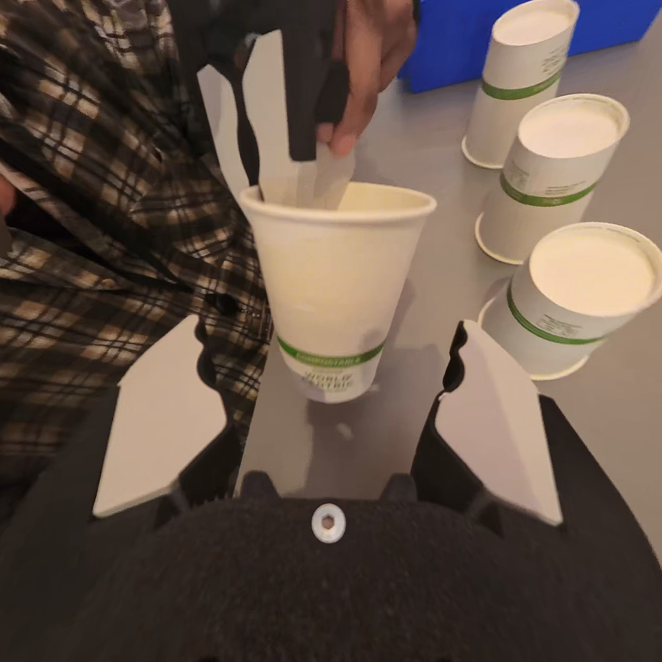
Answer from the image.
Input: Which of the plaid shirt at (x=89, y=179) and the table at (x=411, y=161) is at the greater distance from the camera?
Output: The table
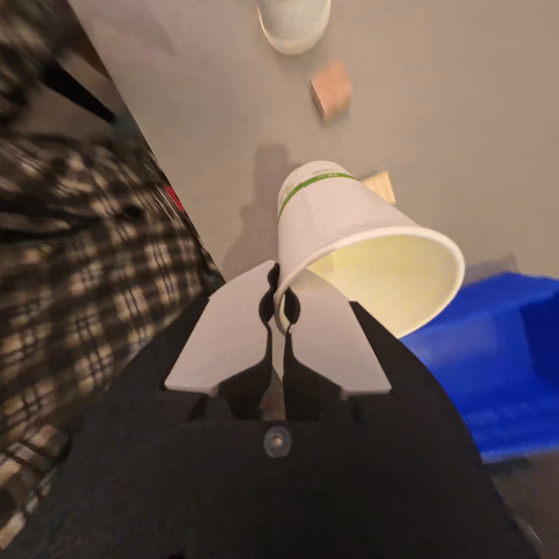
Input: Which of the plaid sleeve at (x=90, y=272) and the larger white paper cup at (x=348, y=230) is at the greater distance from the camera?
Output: The plaid sleeve
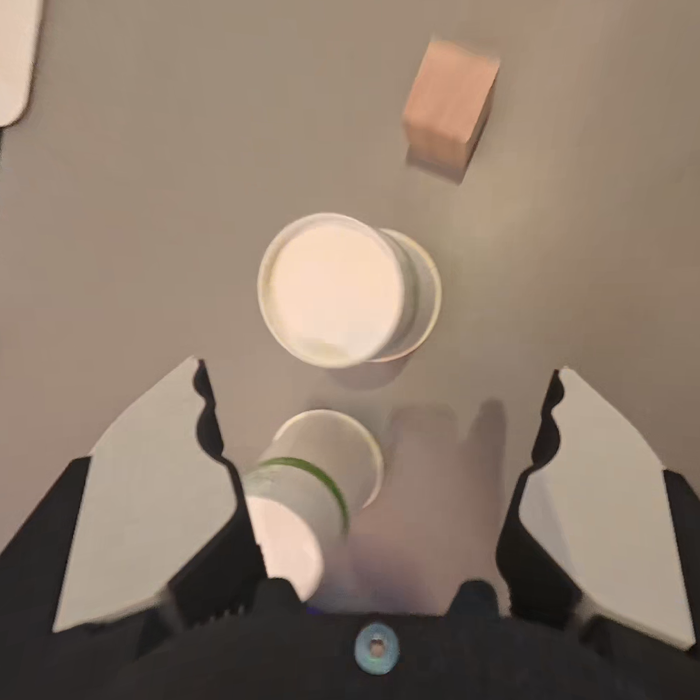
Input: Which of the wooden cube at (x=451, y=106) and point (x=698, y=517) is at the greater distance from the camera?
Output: The wooden cube at (x=451, y=106)
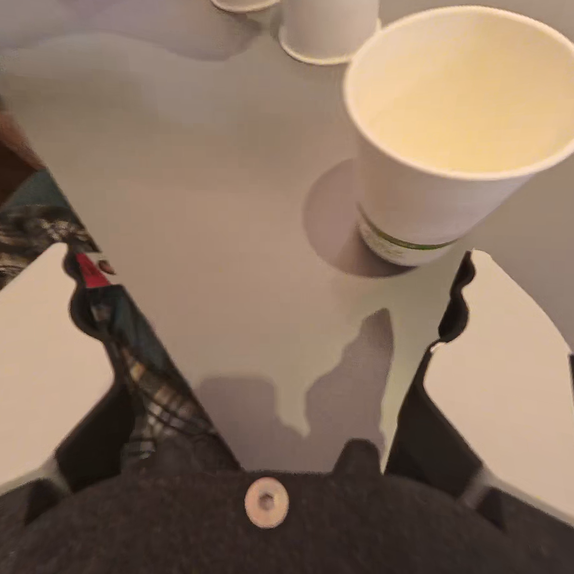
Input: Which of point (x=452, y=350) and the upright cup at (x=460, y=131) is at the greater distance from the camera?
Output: The upright cup at (x=460, y=131)
